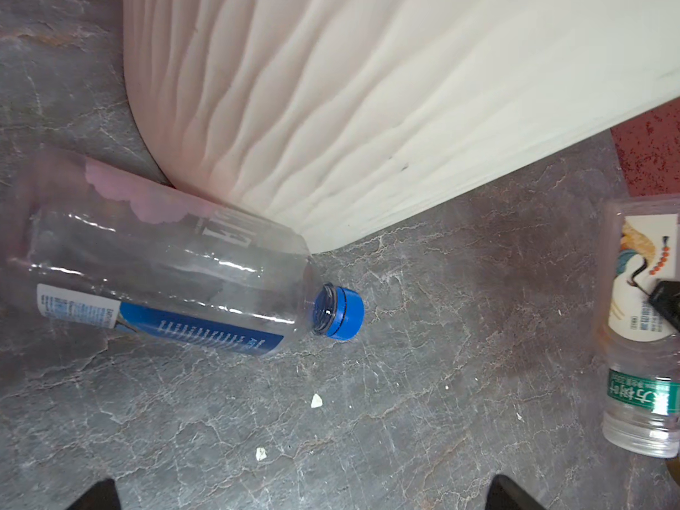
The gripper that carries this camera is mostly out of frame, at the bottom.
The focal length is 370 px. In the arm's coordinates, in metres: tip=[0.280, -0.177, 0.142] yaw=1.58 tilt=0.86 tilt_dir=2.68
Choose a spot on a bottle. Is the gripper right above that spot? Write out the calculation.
Bottle: at (120, 253)
Spot straight below the gripper: (185, 448)
Offset right in the picture ~ -0.045 m
Offset up in the picture ~ 0.078 m
Picture right, in the arm's axes = (cos(yaw), sin(yaw)) = (cos(1.58), sin(1.58)) = (-0.009, 1.000)
Picture up, in the arm's axes = (-sin(yaw), cos(yaw)) = (-1.000, -0.009)
Move = offset right * picture right + offset up * picture up = -0.045 * (-0.009, 1.000) + 0.078 * (-1.000, -0.009) = (-0.078, -0.046) m
Goal = tip + move = (0.280, -0.177) + (-0.078, -0.046) = (0.202, -0.223) m
Length of the move = sqrt((-0.078)**2 + (-0.046)**2) = 0.091 m
Lined up (within 0.02 m)? 0.091 >= 0.02, so no
